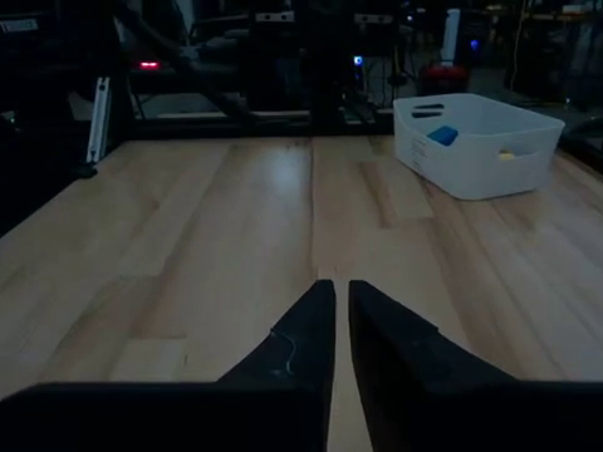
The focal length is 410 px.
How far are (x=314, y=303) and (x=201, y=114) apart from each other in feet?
2.516

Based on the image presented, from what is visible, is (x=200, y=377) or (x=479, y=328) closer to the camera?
(x=200, y=377)

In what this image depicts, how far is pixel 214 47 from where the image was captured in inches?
42.41

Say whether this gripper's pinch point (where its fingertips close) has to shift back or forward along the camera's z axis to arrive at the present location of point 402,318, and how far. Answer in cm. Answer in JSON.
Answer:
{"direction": "back", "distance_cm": 2.8}

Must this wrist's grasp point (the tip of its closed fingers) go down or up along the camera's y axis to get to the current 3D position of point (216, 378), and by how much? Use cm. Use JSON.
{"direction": "down", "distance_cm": 8.1}

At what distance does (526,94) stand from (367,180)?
476.3 centimetres

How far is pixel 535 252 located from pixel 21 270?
483 mm

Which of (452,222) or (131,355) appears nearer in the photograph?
(131,355)

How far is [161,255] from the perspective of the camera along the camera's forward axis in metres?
0.399

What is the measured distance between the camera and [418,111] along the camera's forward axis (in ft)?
2.011

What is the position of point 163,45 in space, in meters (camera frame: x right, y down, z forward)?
(-0.221, -0.289, 0.655)

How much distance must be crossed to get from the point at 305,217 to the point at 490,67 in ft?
17.042

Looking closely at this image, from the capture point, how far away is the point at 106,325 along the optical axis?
31.4 centimetres

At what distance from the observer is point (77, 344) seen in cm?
29.7

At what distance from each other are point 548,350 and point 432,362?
26.8cm

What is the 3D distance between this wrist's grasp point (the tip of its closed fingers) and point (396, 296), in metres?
0.236

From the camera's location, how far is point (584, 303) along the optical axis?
318 millimetres

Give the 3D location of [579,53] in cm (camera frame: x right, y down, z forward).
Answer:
(276.2, -171.4, 401.8)

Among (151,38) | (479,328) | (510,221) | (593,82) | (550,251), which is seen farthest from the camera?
(593,82)

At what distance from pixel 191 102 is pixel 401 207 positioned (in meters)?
0.550

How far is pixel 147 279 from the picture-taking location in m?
0.364

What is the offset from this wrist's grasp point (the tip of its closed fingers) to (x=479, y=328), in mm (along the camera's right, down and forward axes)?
(119, 56, 189)

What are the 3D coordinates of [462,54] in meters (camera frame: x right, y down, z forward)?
(1.952, -2.073, 4.923)

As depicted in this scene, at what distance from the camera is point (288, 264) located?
1.242 ft

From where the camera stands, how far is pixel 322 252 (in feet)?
1.285

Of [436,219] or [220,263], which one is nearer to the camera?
[220,263]

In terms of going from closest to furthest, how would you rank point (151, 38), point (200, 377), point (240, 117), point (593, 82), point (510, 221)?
1. point (200, 377)
2. point (510, 221)
3. point (151, 38)
4. point (240, 117)
5. point (593, 82)
